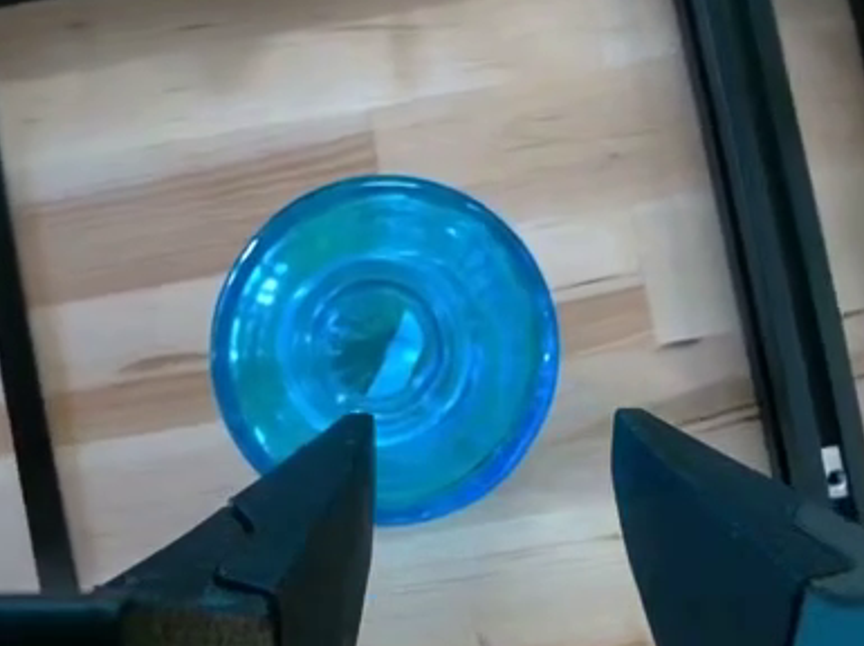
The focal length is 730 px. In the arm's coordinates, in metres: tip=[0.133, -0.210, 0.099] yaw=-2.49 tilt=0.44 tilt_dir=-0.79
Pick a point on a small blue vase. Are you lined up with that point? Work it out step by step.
Small blue vase: pixel (384, 351)
Going straight down, the gripper lands at: (491, 424)
Offset right in the picture ≈ -0.020 m
Offset up in the picture ≈ 0.014 m
Picture right, in the arm's axes = (cos(yaw), sin(yaw)) = (cos(-2.49), sin(-2.49)) = (-0.795, -0.606)
Picture up, in the arm's axes = (-sin(yaw), cos(yaw)) = (0.606, -0.795)
Move = offset right * picture right + offset up * picture up = -0.020 * (-0.795, -0.606) + 0.014 * (0.606, -0.795) = (0.024, 0.001) m
New position = tip + move = (0.133, -0.210) + (0.024, 0.001) = (0.157, -0.209) m
Distance to move = sqrt(0.024^2 + 0.001^2) = 0.024 m
Lined up (within 0.02 m)? 0.024 >= 0.02, so no
